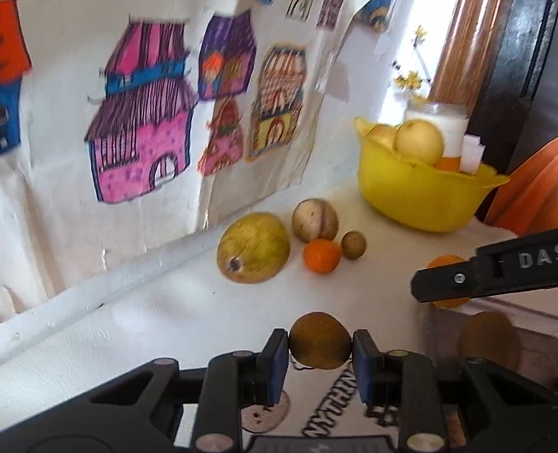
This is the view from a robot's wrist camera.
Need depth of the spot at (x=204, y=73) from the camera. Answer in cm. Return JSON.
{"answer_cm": 22.4}
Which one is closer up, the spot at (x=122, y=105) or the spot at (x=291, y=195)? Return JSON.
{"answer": "spot at (x=122, y=105)"}
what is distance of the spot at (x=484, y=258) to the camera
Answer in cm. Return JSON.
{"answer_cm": 13.3}
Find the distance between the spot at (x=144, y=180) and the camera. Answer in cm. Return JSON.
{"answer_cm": 22.5}
